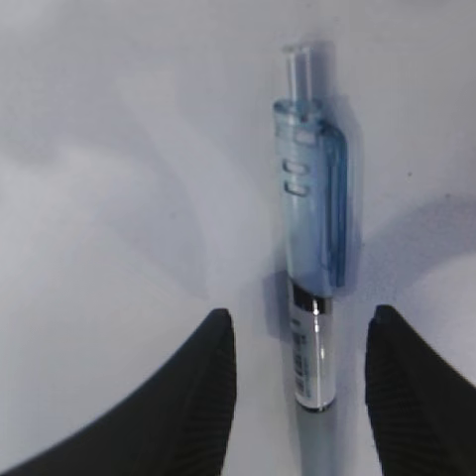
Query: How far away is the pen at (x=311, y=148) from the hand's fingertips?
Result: Roughly 4.4 cm.
